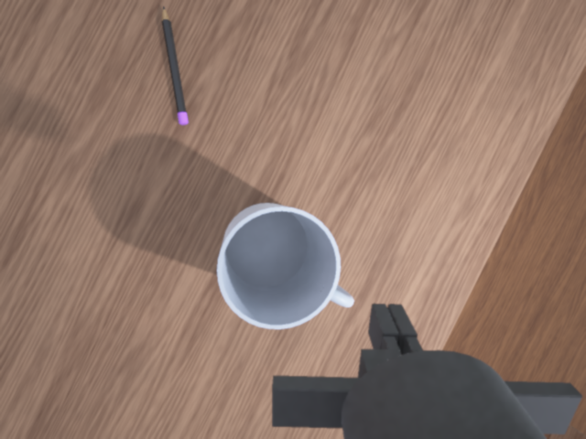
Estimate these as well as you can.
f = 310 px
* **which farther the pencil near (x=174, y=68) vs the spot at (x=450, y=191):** The spot at (x=450, y=191)
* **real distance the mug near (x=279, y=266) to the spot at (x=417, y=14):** 31 centimetres
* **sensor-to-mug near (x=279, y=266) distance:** 33 centimetres
